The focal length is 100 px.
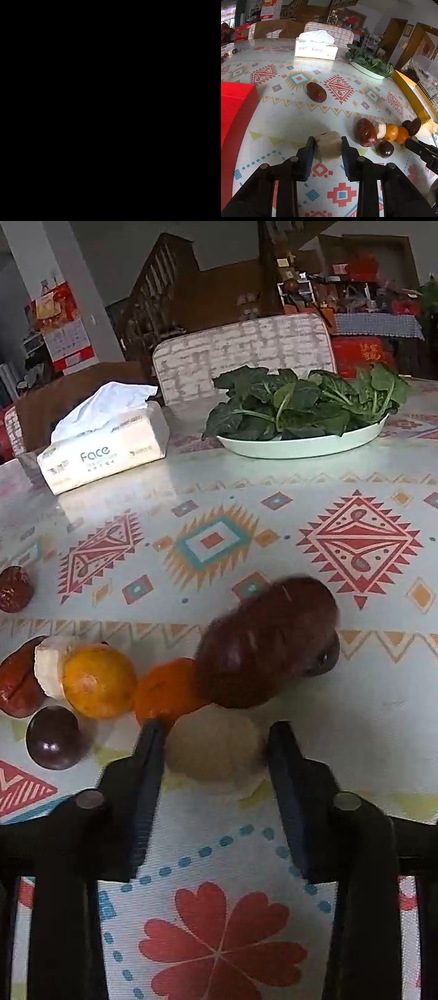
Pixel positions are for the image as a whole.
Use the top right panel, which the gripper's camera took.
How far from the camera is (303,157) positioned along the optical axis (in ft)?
0.260

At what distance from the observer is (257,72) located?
193mm

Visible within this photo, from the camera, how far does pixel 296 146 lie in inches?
4.65

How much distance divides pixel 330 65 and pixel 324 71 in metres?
0.052

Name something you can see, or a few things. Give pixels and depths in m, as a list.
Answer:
- tissue box (316, 48): 0.277 m
- lone date (316, 94): 0.165 m
- pale banana chunk (328, 147): 0.104 m
- patterned table (288, 116): 0.143 m

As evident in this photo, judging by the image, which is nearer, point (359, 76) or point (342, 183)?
point (342, 183)

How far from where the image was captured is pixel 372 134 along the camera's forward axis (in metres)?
0.126

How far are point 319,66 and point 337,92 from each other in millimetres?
118

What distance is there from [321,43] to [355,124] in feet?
0.859

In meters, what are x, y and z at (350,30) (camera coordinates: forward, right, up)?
(2.145, 0.583, 2.138)

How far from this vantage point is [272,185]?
2.02 inches

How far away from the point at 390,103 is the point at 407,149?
0.454ft

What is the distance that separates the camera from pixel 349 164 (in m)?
0.074

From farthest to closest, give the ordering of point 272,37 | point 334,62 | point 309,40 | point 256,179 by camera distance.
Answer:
1. point 272,37
2. point 334,62
3. point 309,40
4. point 256,179

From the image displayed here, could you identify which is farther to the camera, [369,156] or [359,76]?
[359,76]

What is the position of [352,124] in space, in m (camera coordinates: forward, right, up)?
(0.166, 0.039, -0.026)

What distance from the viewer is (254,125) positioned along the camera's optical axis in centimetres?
11.6

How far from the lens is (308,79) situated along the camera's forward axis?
0.216m
